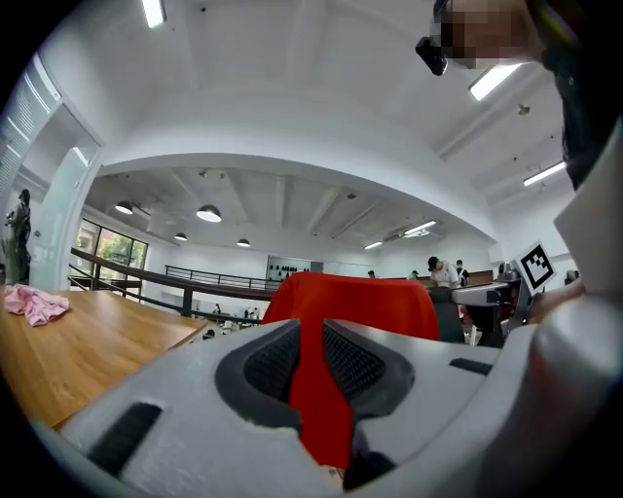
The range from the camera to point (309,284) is 0.23 m.
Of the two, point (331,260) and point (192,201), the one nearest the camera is point (192,201).
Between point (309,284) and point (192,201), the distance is 6.29 m.
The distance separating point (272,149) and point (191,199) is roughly 4.96 m.
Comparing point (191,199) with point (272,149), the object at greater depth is point (191,199).
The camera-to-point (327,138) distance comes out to 1.51 m.
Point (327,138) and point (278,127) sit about 0.58 m from each other.
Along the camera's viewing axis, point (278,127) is 1.39 m out.
